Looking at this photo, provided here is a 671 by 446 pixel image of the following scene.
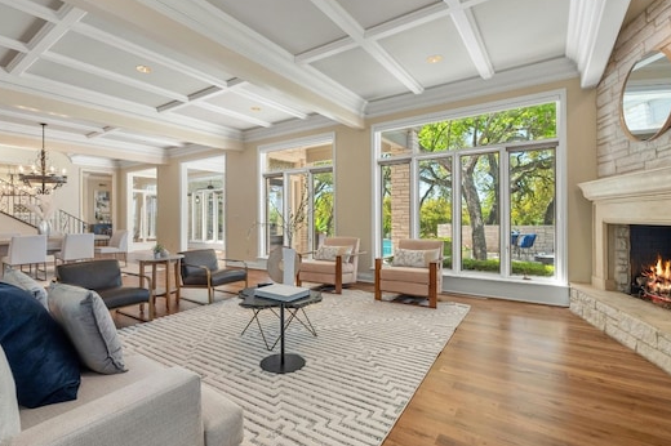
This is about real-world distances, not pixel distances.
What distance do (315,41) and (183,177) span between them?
647cm

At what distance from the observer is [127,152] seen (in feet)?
26.7

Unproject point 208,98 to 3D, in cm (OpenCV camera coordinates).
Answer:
(-196, -191, 520)

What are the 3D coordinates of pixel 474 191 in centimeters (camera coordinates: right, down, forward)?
(206, -48, 545)

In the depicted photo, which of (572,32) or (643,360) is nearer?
(643,360)

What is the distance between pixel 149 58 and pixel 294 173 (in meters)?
3.79

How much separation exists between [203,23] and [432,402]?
11.7 ft

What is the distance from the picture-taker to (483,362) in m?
2.95

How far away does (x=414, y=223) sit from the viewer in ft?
19.3

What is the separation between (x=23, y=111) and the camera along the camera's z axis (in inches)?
209

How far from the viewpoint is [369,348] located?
3.16 meters

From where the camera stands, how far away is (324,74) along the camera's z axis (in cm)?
468

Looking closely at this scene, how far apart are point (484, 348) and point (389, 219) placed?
10.4 ft

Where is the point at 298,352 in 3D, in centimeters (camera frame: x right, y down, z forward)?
(-33, 111, 303)

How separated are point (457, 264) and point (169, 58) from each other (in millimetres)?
4821

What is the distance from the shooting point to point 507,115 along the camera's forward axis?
5.24 metres

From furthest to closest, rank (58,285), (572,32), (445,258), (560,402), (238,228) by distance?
(238,228) → (445,258) → (572,32) → (560,402) → (58,285)

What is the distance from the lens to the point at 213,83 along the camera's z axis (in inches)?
181

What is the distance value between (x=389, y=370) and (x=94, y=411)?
2150mm

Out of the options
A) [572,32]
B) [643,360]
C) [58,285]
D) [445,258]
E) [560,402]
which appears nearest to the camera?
[58,285]

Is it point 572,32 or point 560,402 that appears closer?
point 560,402

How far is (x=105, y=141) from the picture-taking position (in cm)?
740

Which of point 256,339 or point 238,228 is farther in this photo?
point 238,228
